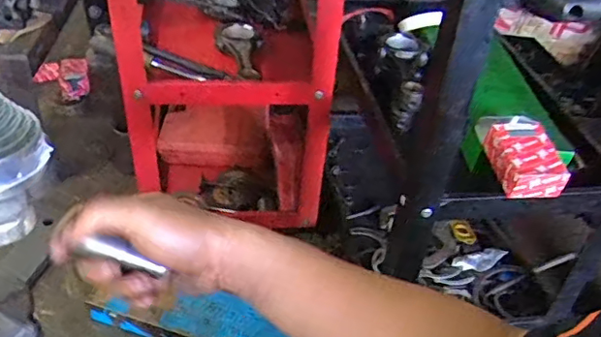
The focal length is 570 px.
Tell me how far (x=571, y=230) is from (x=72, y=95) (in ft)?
4.075

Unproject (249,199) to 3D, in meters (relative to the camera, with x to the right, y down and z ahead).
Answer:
(-0.106, 0.065, 1.188)

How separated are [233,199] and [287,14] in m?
0.405

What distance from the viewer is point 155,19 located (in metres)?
1.086

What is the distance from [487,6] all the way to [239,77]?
470mm

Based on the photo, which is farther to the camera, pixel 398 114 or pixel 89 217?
pixel 398 114

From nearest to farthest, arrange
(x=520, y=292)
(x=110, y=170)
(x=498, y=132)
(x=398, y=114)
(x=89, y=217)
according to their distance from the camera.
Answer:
(x=89, y=217) < (x=498, y=132) < (x=398, y=114) < (x=520, y=292) < (x=110, y=170)

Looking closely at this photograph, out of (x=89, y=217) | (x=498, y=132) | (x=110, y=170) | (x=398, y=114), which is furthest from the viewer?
(x=110, y=170)

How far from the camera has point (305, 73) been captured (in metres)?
1.112

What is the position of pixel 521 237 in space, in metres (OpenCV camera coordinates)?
(0.434, 0.136, 1.122)

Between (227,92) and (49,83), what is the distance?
2.710 feet

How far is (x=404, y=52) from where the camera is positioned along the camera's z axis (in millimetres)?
1051

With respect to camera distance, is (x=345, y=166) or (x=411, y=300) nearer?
(x=411, y=300)

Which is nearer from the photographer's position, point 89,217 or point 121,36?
point 89,217

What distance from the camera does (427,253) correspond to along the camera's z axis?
3.762ft

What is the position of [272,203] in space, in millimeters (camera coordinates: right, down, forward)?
(-57, 73, 1180)

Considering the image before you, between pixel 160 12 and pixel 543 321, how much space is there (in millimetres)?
886

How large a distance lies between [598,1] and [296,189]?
0.685 m

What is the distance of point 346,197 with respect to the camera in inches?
49.16

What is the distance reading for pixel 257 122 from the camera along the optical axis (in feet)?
4.090

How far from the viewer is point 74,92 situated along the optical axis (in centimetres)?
152.6

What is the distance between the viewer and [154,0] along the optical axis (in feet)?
3.533

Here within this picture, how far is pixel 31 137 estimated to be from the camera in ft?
0.987
